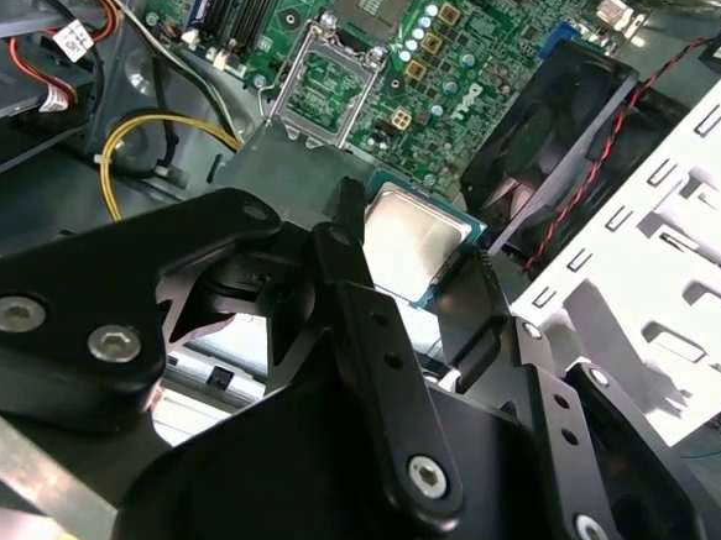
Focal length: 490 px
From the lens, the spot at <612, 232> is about 19 centimetres away.
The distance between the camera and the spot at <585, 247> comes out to 19 centimetres.
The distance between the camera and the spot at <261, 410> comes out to 7 centimetres.
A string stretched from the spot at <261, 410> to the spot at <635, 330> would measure 43 centimetres.
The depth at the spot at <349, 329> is 8 centimetres.
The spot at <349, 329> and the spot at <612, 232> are 15 centimetres apart.
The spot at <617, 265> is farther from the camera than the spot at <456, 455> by 31 centimetres.
